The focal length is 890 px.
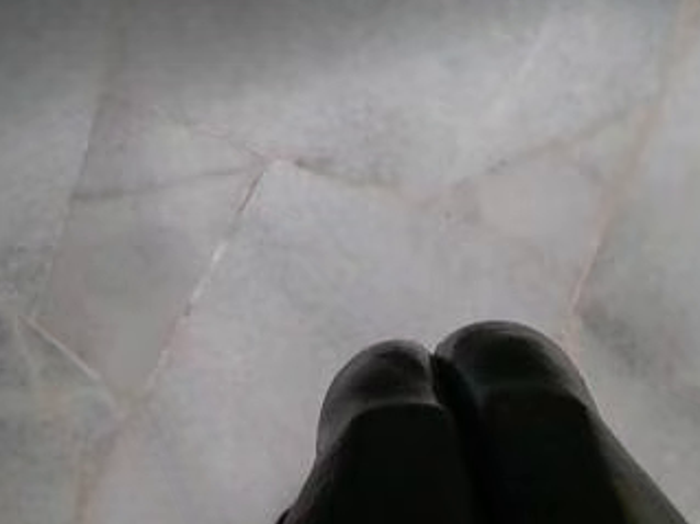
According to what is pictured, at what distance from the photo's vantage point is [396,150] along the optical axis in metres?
0.66

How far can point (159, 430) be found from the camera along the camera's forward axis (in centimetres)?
64.8

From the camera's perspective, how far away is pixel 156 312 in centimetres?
65.9

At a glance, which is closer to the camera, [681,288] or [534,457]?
[534,457]

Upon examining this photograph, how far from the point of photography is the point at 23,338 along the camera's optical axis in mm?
666

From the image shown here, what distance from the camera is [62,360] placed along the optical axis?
2.167 feet

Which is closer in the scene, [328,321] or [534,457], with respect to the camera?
[534,457]

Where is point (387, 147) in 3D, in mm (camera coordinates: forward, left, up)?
(658, -24, 82)

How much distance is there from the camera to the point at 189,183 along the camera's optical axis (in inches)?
26.33

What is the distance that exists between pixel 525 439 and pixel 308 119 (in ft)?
2.00

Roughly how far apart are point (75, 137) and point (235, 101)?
12.8 cm

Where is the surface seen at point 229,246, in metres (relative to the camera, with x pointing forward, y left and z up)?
(0.661, 0.093, 0.011)

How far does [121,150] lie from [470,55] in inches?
10.56

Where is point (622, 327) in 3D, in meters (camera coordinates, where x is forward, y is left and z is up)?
(0.632, -0.187, -0.047)

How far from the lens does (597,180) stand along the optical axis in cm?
64.3

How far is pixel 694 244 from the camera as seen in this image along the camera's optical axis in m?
0.63

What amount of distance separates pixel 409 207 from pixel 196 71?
0.19 m

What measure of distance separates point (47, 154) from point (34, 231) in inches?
2.38

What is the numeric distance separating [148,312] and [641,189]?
367 millimetres

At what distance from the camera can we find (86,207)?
67.4 cm

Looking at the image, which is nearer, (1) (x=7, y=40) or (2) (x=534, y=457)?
(2) (x=534, y=457)
